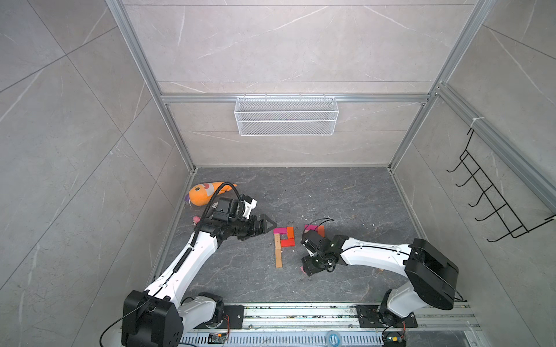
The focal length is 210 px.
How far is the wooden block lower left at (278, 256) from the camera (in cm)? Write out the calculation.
True size ≈ 10.1 cm
Edges: (278, 243), (278, 268)
Size in the image = 268 - 243 = 25 px
Distance = focal length × true size / size in the image = 210 × 10.1 / 25 = 84.8 cm
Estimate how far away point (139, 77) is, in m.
0.837
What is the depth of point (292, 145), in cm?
115.8
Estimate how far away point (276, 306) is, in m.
0.782
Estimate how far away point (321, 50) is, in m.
0.801
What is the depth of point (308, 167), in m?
1.228
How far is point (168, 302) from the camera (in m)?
0.406
